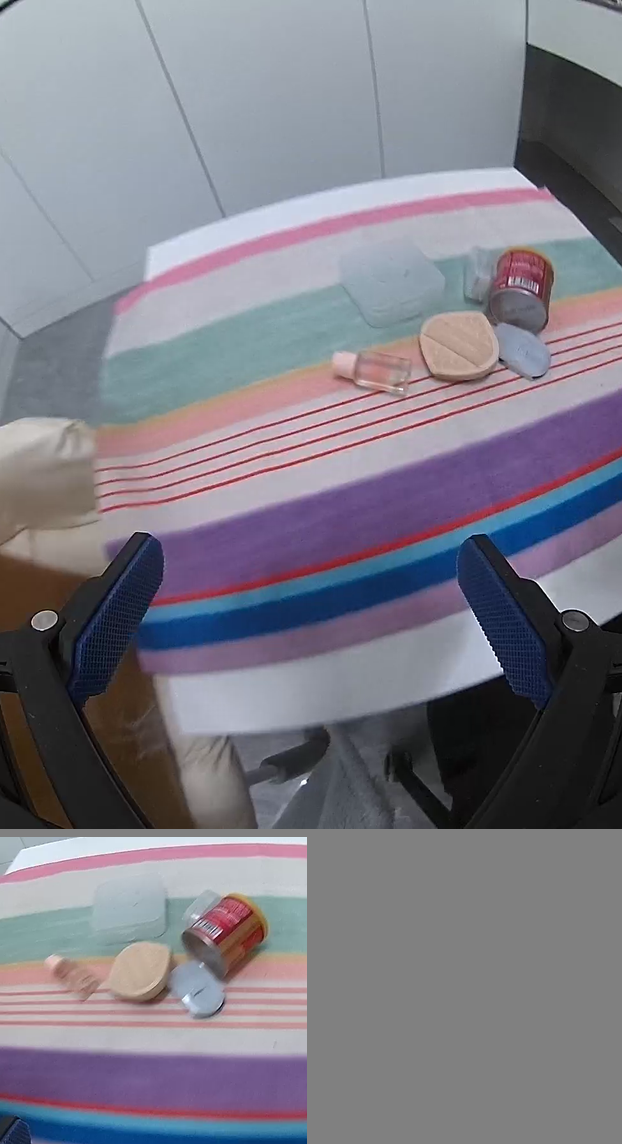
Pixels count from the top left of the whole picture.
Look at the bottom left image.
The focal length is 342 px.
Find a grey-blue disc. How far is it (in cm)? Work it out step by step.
Pixel: (197, 993)
Edge pixels: (182, 1004), (212, 974)
Size in pixels = sqrt((212 - 182)^2 + (1004 - 974)^2) = 42 px
Real size: about 3.9 cm
Distance from the camera = focal length * real size / size in pixels = 342 * 3.9 / 42 = 31.8 cm
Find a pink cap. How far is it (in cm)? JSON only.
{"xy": [74, 976], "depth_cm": 35.0}
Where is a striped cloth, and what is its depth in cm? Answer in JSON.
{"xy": [163, 1073], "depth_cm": 28.6}
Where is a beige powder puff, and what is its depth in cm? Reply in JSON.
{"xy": [141, 971], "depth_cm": 31.6}
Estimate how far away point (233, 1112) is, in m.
0.26
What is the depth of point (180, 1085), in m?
0.28
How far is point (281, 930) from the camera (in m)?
0.34
